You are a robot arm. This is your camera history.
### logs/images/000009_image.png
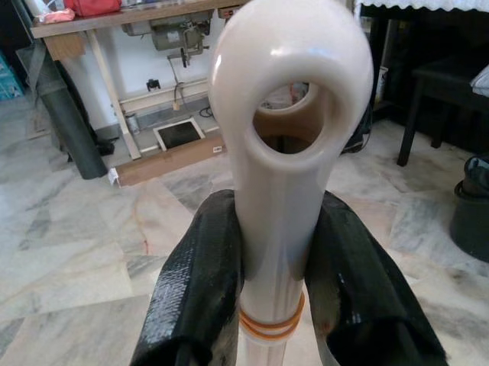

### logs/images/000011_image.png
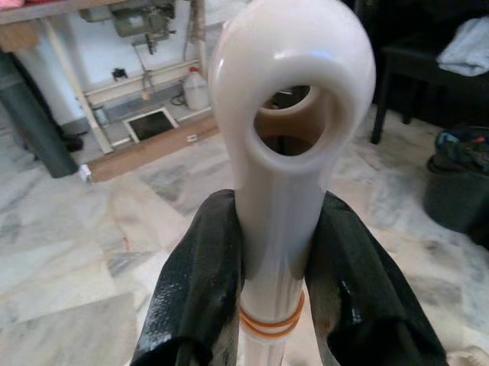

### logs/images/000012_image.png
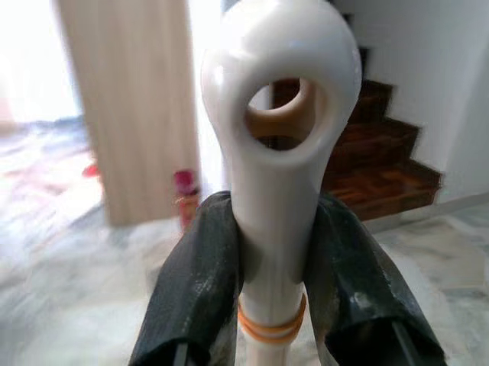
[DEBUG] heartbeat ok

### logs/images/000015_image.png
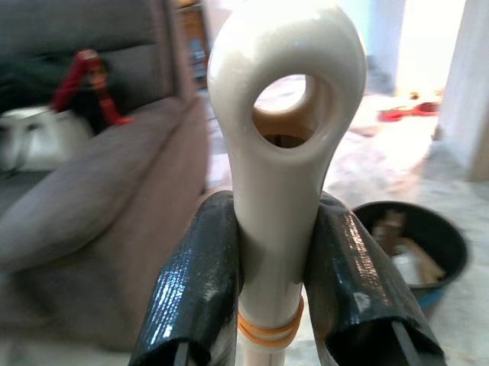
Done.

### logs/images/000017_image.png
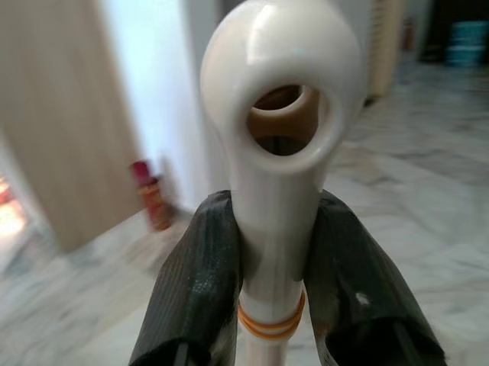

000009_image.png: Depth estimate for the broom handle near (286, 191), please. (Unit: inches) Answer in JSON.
{"estimate_in": 2.5}

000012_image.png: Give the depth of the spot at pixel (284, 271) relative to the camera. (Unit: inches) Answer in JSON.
{"estimate_in": 3.2}

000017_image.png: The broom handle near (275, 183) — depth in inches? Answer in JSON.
{"estimate_in": 2.5}

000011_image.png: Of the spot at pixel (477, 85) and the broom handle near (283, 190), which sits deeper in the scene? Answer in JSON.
{"estimate": "spot at pixel (477, 85)"}

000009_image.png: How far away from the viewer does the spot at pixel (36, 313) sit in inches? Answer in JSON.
{"estimate_in": 38.4}

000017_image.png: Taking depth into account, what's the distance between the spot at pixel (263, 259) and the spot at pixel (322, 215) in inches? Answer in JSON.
{"estimate_in": 0.7}

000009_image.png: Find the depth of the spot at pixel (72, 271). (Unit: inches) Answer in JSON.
{"estimate_in": 43.1}

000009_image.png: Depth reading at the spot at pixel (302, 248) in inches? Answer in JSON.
{"estimate_in": 3.1}

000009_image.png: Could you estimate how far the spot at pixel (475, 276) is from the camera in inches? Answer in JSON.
{"estimate_in": 37.4}

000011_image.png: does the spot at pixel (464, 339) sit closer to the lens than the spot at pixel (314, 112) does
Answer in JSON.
{"estimate": false}

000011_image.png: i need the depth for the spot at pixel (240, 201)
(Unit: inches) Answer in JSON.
{"estimate_in": 2.9}

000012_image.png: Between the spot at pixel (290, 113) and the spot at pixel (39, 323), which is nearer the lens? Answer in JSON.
{"estimate": "spot at pixel (290, 113)"}

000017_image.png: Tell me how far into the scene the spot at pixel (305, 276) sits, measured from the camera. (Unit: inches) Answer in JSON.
{"estimate_in": 3.4}

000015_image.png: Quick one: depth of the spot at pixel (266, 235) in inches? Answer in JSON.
{"estimate_in": 2.9}

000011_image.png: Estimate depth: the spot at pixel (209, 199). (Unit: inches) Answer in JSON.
{"estimate_in": 3.6}

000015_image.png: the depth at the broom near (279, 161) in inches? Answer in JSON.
{"estimate_in": 2.4}

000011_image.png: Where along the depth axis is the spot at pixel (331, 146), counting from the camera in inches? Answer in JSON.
{"estimate_in": 2.5}

